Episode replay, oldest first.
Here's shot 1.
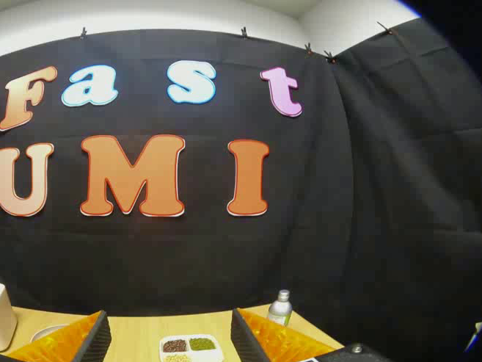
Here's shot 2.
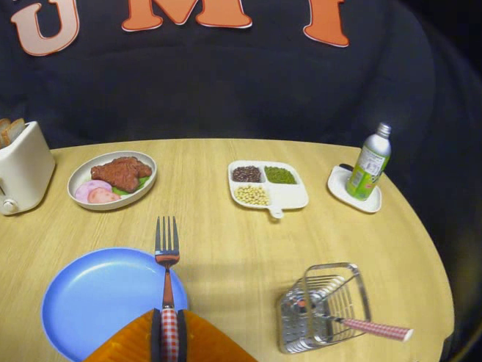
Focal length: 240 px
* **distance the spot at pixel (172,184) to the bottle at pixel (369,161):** 41 cm
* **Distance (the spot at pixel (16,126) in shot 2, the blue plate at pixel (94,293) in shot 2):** 46 cm
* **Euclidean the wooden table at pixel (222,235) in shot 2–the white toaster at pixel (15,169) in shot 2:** 42 cm
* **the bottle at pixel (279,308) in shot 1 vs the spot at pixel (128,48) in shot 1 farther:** the spot at pixel (128,48) in shot 1
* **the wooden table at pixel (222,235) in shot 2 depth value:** 38 cm
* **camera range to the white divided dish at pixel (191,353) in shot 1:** 42 cm
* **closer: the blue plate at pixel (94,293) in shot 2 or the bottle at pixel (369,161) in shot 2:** the blue plate
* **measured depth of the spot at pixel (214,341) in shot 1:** 48 cm
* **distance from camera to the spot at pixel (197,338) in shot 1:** 49 cm
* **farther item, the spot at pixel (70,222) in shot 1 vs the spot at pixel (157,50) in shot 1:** the spot at pixel (157,50) in shot 1
